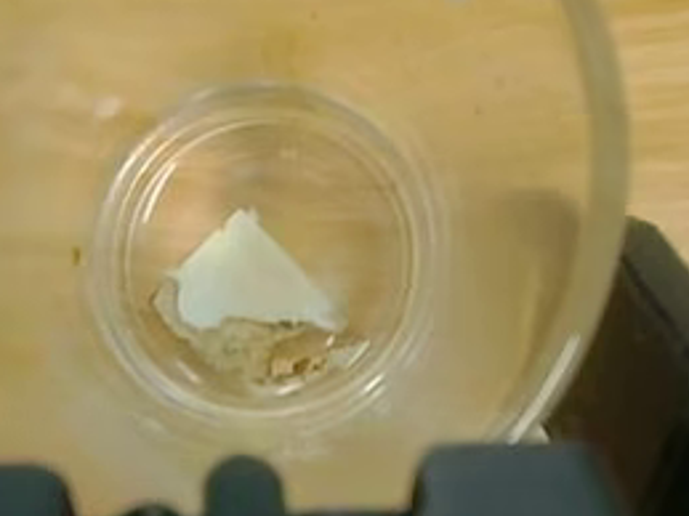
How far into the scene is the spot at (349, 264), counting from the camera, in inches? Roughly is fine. 6 in
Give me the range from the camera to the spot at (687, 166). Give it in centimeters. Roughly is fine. 15 cm
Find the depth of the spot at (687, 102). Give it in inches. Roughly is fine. 6 in
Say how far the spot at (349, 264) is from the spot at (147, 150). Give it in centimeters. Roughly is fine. 4 cm
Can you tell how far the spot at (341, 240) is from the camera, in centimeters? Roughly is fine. 14 cm
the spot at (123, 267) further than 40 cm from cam No
